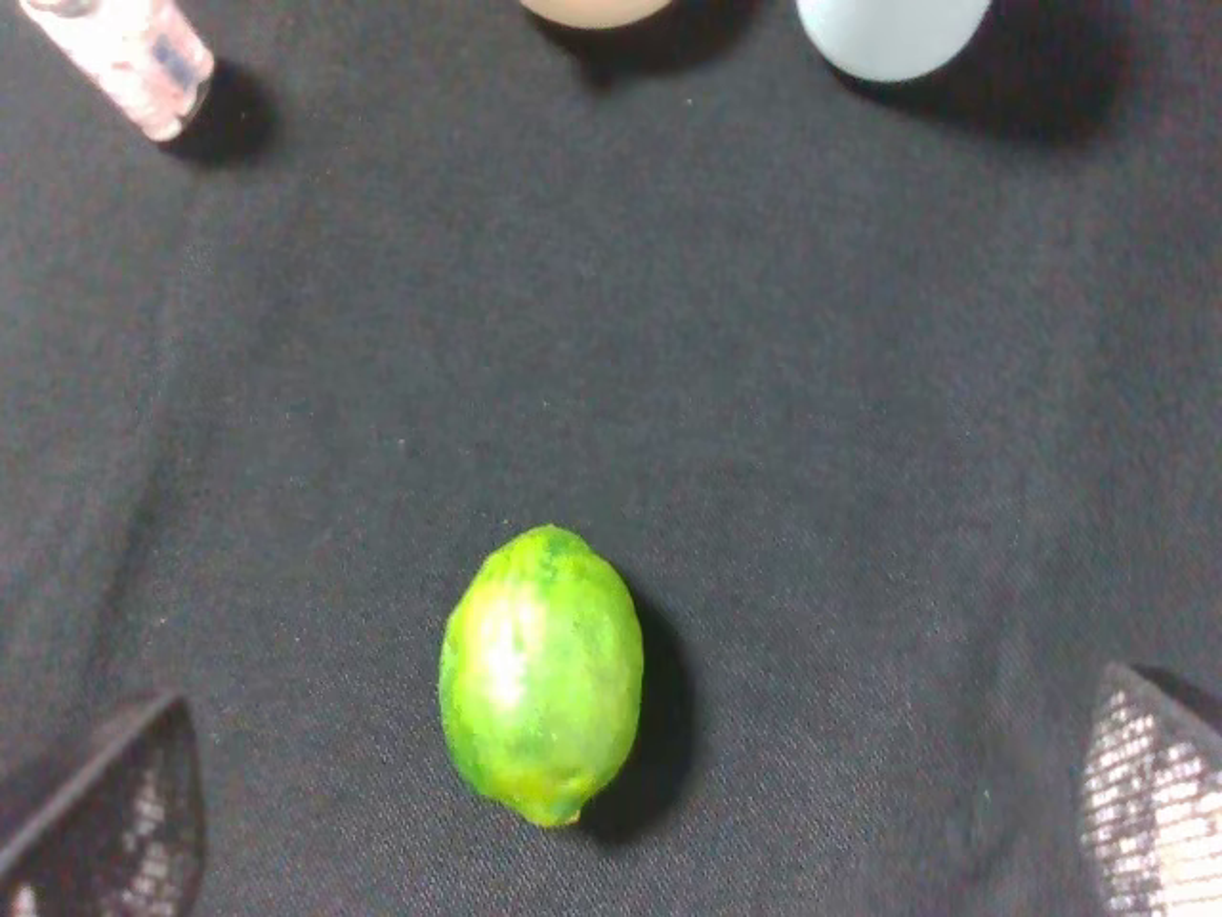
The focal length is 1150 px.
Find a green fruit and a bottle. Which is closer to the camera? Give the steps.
Green fruit: pixel (541, 650), depth ≈ 33.7 cm
Bottle: pixel (875, 39), depth ≈ 39.5 cm
Depths: 33.7 < 39.5
Answer: green fruit
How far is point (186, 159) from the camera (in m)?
0.431
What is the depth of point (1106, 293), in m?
0.407
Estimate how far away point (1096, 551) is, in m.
0.391
